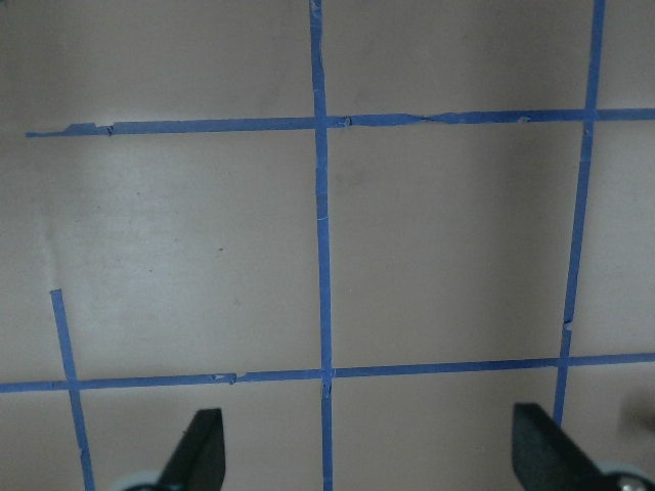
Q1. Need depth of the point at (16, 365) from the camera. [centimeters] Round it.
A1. 45 cm from the camera.

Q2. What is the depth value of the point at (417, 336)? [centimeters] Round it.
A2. Somewhere near 47 cm.

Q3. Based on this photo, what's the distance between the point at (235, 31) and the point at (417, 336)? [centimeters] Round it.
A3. Around 32 cm.

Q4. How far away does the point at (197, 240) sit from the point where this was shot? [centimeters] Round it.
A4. Depth: 43 cm.

